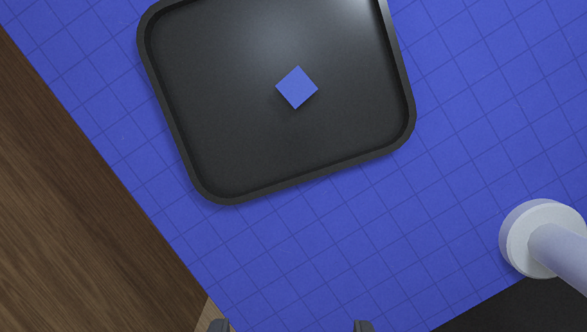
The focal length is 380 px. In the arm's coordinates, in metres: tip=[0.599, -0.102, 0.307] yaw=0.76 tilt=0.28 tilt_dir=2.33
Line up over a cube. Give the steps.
Cube: at (296, 87)
Going straight down, the gripper lands at: (293, 162)
Error right in the picture ≈ 0.002 m
Error up in the picture ≈ 0.082 m
Picture right, in the arm's axes = (cos(yaw), sin(yaw)) = (cos(0.76), sin(0.76)) = (0.725, 0.689)
Picture up, in the arm's axes = (-sin(yaw), cos(yaw)) = (-0.689, 0.725)
Move = error right × picture right + error up × picture up = 0.002 × (0.725, 0.689) + 0.082 × (-0.689, 0.725) = (-0.055, 0.061) m
Target = tip + move = (0.599, -0.102) + (-0.055, 0.061) = (0.544, -0.041) m
Distance to move = √((-0.055)² + 0.061²) = 0.082 m
Already lined up (within 0.02 m)? 0.082 ≥ 0.02, so no
